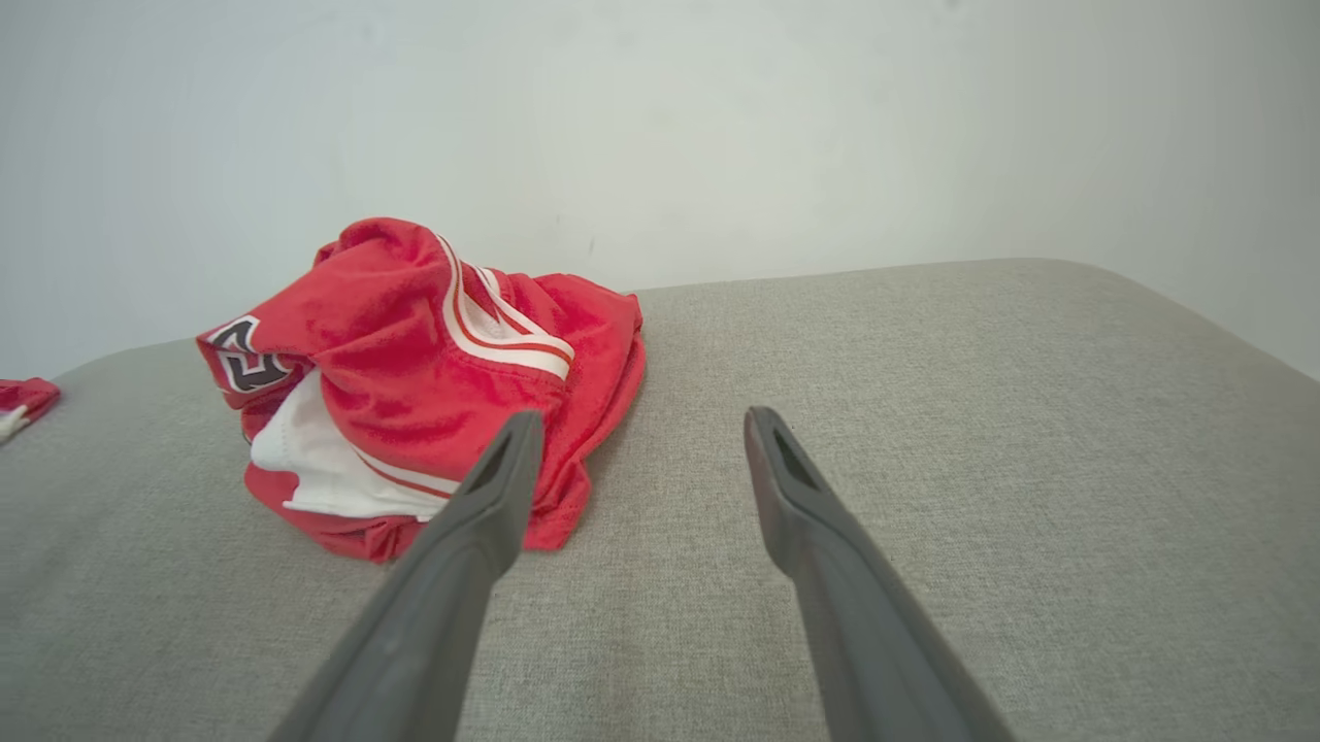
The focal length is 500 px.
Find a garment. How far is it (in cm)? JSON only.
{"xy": [377, 369], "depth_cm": 19.1}
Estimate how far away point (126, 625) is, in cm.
20.9
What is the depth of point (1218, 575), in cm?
17.1
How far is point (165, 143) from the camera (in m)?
0.564
